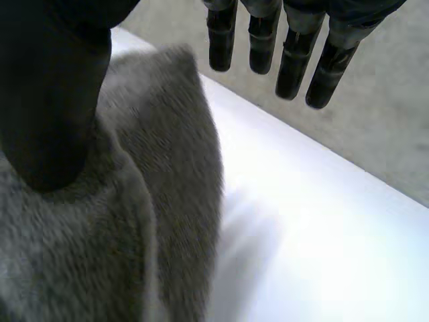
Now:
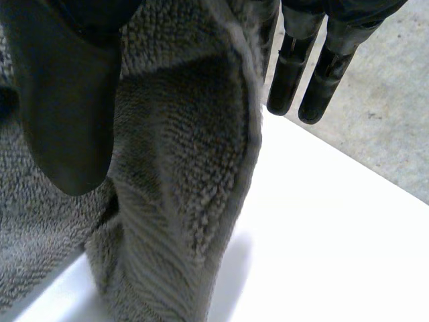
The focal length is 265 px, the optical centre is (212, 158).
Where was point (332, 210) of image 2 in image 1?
[383, 254]
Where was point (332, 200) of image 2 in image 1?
[382, 243]
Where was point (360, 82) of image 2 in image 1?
[409, 113]
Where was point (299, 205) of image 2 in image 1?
[347, 249]
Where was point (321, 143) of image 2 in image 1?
[365, 175]
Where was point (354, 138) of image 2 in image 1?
[402, 170]
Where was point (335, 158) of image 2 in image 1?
[381, 192]
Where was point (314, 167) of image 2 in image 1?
[360, 204]
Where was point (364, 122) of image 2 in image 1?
[413, 154]
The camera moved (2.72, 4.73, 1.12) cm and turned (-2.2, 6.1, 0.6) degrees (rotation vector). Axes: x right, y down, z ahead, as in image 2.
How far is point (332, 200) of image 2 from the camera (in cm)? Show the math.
Same point in image 1: (382, 243)
Lens distortion: small
Corrected for the turn = (382, 243) rotated by (2.2, -6.1, -0.6) degrees = (344, 226)
Shift in y = 226 - 200 = 26 px
Pixels from centre = 226 - 158 = 68 px
Depth = (focal length * move down - pixels from centre * move ahead) / shift = (265 * 4.73 - 68 * 1.12) / 26 = (1253.45 - 76.16) / 26 = 1177.29 / 26 = 45.3 cm
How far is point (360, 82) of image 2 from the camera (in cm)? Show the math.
Same point in image 1: (409, 113)
Lens distortion: small
Corrected for the turn = (409, 113) rotated by (2.2, -6.1, -0.6) degrees = (369, 104)
Shift in y = 104 - 82 = 22 px
Pixels from centre = 104 - 158 = -54 px
Depth = (focal length * move down - pixels from centre * move ahead) / shift = (265 * 4.73 - (-54) * 1.12) / 22 = (1253.45 - (-60.48)) / 22 = 1313.93 / 22 = 59.7 cm
